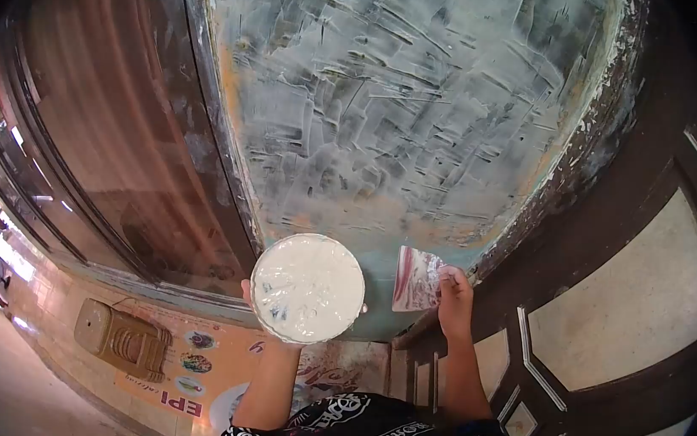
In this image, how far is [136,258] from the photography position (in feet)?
2.834

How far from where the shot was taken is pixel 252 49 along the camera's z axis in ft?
0.915

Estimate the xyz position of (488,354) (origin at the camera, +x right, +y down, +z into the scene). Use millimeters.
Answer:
(421, 390, 611)

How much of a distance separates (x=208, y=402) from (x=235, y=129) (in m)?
1.518

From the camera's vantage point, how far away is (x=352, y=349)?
142.6cm

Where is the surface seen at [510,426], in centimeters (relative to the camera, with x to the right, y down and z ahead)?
(41.3, 49.5, 38.9)

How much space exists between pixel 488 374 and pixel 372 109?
2.405ft

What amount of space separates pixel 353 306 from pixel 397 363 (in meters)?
1.235

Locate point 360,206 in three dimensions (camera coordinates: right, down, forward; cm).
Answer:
(2.4, -2.3, 51.5)

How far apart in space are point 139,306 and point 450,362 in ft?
6.364

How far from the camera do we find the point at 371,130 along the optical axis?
0.380 meters

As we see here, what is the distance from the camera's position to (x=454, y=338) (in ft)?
1.322

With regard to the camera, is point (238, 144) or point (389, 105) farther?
point (238, 144)

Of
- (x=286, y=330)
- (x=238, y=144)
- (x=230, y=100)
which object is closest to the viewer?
(x=286, y=330)

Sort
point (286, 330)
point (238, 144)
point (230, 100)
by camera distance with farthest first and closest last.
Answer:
point (238, 144) > point (230, 100) > point (286, 330)

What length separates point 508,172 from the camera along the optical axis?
41.1 cm

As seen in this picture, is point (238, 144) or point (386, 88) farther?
point (238, 144)

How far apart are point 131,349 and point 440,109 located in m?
1.602

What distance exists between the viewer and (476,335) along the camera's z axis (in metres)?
0.707

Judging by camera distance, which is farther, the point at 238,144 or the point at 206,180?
the point at 206,180

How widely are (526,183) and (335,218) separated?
406 mm

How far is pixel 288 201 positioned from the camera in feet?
1.702

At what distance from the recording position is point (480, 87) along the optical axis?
299mm
